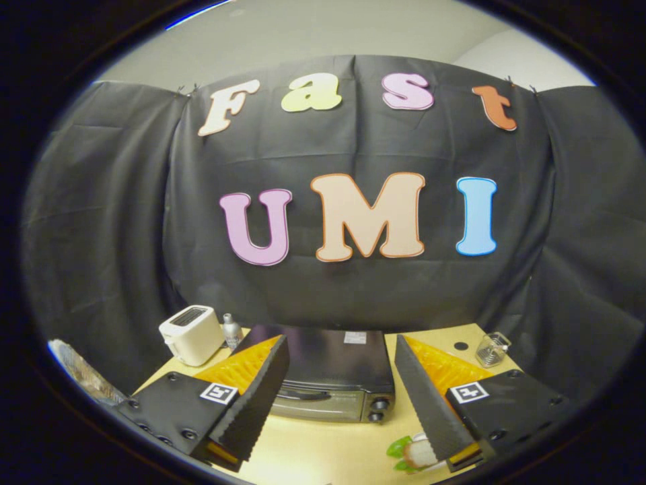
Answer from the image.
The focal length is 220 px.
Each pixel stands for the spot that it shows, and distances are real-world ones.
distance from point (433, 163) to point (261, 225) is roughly 25 inches
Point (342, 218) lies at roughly 28 inches from the camera.
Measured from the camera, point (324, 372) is 13 inches away.
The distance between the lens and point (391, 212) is 26 inches.
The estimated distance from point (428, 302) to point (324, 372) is 20 inches.
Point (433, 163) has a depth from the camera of 25 inches.
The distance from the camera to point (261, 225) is 31 inches.
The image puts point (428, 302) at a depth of 27 inches.
